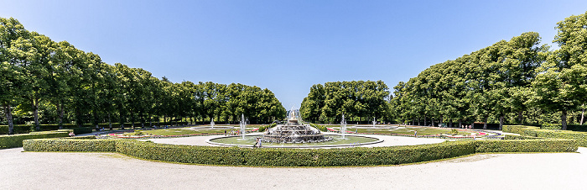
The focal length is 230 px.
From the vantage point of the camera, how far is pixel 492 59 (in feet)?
141

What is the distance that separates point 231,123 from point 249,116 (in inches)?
430

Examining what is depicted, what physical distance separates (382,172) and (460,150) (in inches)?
325

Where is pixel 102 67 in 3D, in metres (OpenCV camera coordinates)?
(-35.94, -5.13, 43.09)

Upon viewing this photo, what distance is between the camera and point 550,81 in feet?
91.0

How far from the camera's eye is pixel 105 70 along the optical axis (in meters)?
43.2

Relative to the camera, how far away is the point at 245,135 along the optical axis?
105 feet

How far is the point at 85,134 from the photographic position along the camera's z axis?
34938 millimetres

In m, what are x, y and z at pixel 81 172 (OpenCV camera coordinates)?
(-10.75, 3.94, 11.61)

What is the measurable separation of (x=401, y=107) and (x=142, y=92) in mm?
65603

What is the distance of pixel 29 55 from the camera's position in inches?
1124

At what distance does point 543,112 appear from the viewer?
161 ft

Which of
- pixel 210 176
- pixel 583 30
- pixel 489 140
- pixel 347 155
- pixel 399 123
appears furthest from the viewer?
pixel 399 123

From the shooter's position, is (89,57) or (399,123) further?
(399,123)

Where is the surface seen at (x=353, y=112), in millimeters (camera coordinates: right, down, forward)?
(17267, 4951, 65875)

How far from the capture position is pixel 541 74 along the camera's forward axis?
1127 inches

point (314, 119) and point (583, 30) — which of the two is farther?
point (314, 119)

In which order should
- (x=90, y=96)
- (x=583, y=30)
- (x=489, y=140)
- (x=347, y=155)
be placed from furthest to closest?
(x=90, y=96)
(x=583, y=30)
(x=489, y=140)
(x=347, y=155)

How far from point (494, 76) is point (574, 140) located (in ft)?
86.0

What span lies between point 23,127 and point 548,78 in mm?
74577

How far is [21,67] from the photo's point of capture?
27.2m

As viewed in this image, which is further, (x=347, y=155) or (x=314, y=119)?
(x=314, y=119)

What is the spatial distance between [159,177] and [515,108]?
48.6m
